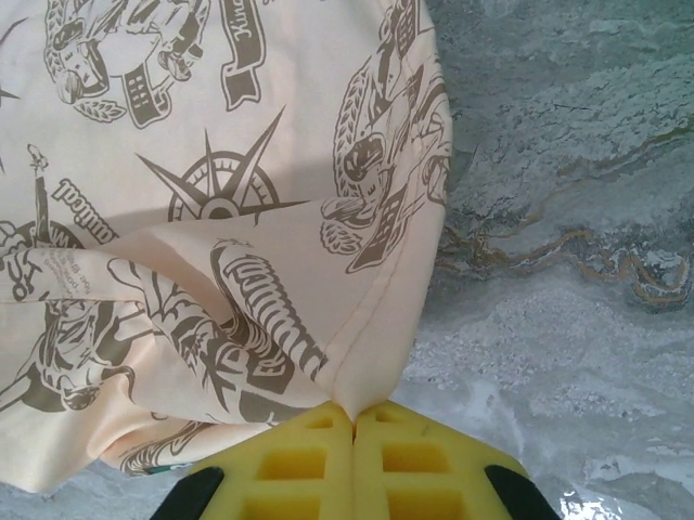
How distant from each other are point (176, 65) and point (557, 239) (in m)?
0.213

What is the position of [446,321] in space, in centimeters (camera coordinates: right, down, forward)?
(4.3, 2.7, 18.7)

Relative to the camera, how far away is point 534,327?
176 mm

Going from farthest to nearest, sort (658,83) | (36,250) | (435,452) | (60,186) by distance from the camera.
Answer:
1. (60,186)
2. (36,250)
3. (658,83)
4. (435,452)

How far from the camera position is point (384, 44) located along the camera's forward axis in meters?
0.187

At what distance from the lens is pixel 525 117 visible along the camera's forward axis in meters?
0.178

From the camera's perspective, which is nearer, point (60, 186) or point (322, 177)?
point (322, 177)

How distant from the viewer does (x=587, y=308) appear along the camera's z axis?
170mm

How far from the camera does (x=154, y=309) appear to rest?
181 mm

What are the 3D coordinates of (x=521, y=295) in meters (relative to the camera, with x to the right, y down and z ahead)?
(0.073, 0.015, 0.178)

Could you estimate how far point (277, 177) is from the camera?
21.1 cm

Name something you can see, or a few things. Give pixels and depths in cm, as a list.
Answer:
- shirt (217,163): 22.2 cm

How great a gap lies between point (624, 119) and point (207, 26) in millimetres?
205

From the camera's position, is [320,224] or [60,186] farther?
[60,186]

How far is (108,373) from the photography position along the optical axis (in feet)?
0.639

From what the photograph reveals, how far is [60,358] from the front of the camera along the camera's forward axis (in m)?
0.202

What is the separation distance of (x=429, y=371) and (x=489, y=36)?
149 millimetres
